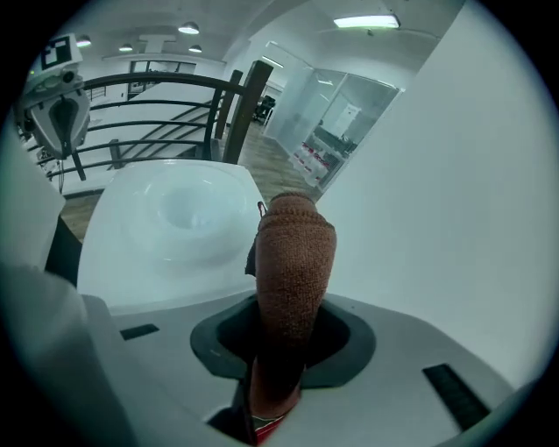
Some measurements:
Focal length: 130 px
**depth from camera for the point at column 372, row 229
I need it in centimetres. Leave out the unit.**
23.1

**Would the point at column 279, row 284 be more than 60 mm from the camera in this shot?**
Yes

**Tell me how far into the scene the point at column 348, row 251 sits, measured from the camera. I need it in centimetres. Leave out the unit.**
27.7

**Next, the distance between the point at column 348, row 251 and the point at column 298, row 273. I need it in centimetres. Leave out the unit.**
25.4

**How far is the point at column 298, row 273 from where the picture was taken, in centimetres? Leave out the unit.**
7.2

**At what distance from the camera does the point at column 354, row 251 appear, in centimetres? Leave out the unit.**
26.5

